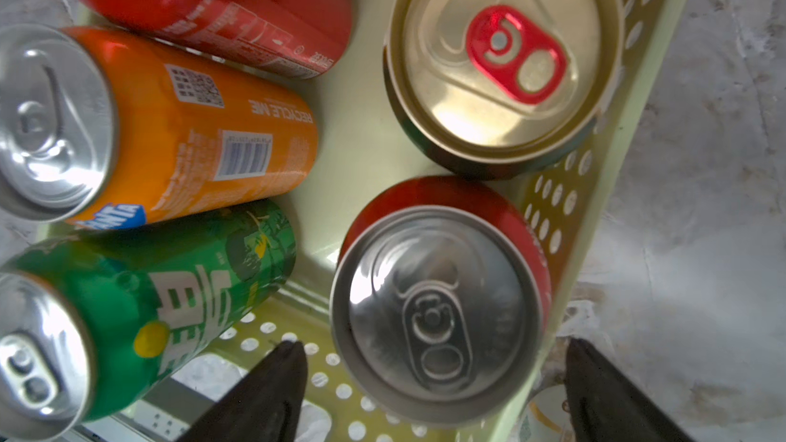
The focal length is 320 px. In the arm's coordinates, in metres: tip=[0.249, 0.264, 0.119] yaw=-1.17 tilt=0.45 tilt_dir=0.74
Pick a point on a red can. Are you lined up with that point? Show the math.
Red can: at (440, 291)
Where the gripper would land: (437, 357)
Gap right in the picture ≈ 0.003 m
Gap up in the picture ≈ 0.024 m
Picture right, in the arm's axes = (cos(yaw), sin(yaw)) = (cos(-1.17), sin(-1.17)) = (0.390, -0.921)
Picture up, in the arm's axes = (-sin(yaw), cos(yaw)) = (0.921, 0.390)
Move = gap right × picture right + gap up × picture up = 0.003 × (0.390, -0.921) + 0.024 × (0.921, 0.390) = (0.023, 0.007) m
Target = tip + move = (0.249, 0.264) + (0.023, 0.007) = (0.272, 0.271) m
Distance to move = √(0.023² + 0.007²) = 0.024 m
Lined up (within 0.02 m)? 0.024 ≥ 0.02, so no
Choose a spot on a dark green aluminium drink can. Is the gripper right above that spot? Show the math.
Dark green aluminium drink can: at (104, 307)
Where the gripper would land: (437, 357)
Gap right in the picture ≈ -0.109 m
Gap up in the picture ≈ 0.009 m
Picture right, in the arm's axes = (cos(yaw), sin(yaw)) = (cos(-1.17), sin(-1.17)) = (0.390, -0.921)
Picture up, in the arm's axes = (-sin(yaw), cos(yaw)) = (0.921, 0.390)
Move = gap right × picture right + gap up × picture up = -0.109 × (0.390, -0.921) + 0.009 × (0.921, 0.390) = (-0.034, 0.104) m
Target = tip + move = (0.249, 0.264) + (-0.034, 0.104) = (0.215, 0.368) m
Distance to move = √((-0.034)² + 0.104²) = 0.109 m
Lined up (within 0.02 m)? 0.109 ≥ 0.02, so no
